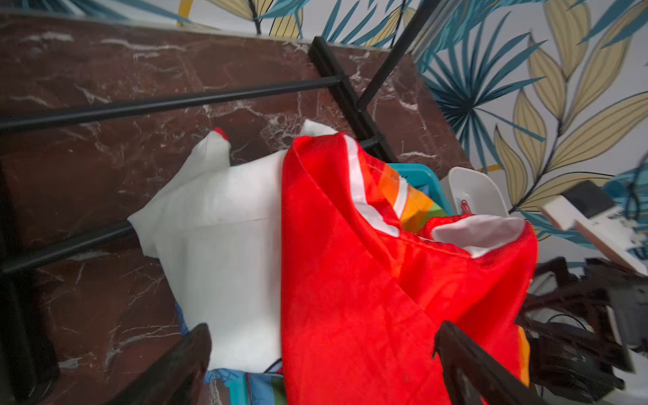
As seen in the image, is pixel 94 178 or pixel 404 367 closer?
pixel 404 367

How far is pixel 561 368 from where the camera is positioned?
324 mm

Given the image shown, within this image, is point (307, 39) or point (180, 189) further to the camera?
point (307, 39)

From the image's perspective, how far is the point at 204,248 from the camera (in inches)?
7.43

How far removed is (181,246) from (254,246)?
66 millimetres

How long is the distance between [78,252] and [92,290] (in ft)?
0.147

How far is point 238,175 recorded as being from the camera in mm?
195

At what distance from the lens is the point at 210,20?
476 millimetres

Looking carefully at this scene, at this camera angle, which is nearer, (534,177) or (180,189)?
(180,189)

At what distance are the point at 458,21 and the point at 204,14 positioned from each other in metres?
0.681

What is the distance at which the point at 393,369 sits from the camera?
0.587 feet

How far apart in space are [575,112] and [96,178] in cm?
89.6

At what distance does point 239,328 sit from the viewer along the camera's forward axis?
0.569 ft

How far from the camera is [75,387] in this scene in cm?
22.9

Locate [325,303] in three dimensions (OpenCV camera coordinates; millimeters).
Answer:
(1, 74, 178)

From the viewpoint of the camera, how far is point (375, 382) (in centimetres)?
17.9

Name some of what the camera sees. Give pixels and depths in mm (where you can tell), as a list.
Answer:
- white bowl (475, 186): 555 mm
- red clothespin (464, 206)

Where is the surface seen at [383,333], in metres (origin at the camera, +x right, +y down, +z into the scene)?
(0.047, 0.097, 0.181)
